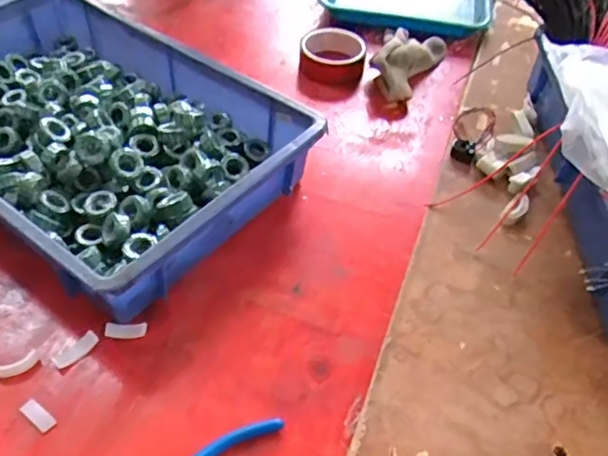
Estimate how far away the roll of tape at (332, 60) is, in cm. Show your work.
Edges: (299, 56), (366, 56)
True size: about 8.8 cm
Apparent size = 366 - 299 = 67 px
Focal length: about 570 px
Depth = focal length * true size / apparent size = 570 * 8.8 / 67 = 74.9 cm
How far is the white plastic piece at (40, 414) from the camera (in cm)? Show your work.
Edges: (25, 402), (52, 428)
True size: about 2.8 cm
Apparent size = sqrt((52 - 25)^2 + (428 - 402)^2) = 37 px
Depth = focal length * true size / apparent size = 570 * 2.8 / 37 = 43.1 cm
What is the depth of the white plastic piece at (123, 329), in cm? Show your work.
Edges: (104, 330), (147, 330)
True size: about 3.6 cm
Apparent size = 147 - 104 = 43 px
Depth = focal length * true size / apparent size = 570 * 3.6 / 43 = 47.7 cm
